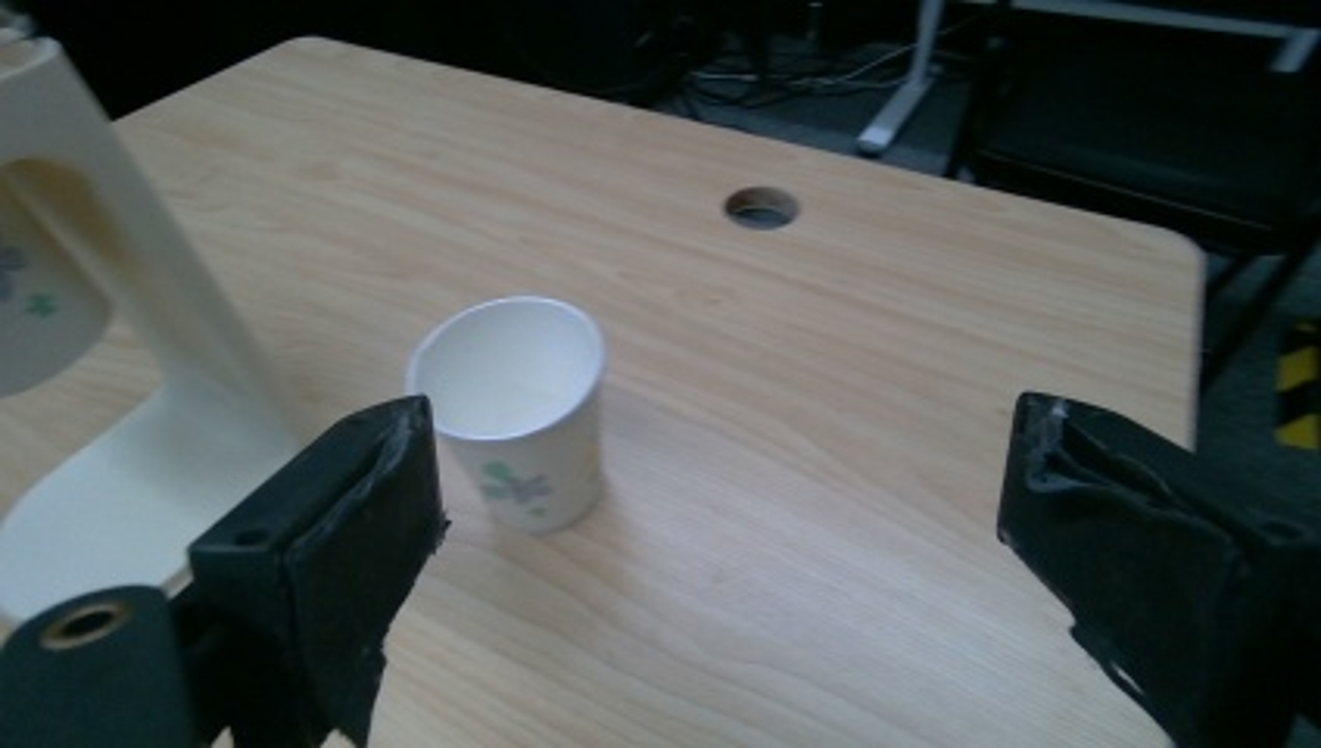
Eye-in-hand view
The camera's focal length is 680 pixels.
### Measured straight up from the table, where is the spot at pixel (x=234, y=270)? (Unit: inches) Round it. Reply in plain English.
Measured up from the table, the spot at pixel (x=234, y=270) is at 0 inches.

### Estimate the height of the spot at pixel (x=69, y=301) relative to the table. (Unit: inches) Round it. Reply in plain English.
Measured up from the table, the spot at pixel (x=69, y=301) is at 4 inches.

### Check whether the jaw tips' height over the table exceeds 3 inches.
yep

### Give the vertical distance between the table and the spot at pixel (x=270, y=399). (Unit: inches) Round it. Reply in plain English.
The spot at pixel (x=270, y=399) is 2 inches above the table.

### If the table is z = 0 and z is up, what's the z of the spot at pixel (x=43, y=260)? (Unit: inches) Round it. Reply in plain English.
Measured up from the table, the spot at pixel (x=43, y=260) is at 5 inches.

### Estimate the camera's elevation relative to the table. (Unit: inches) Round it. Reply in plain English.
The lens's height over the table is 10 inches.

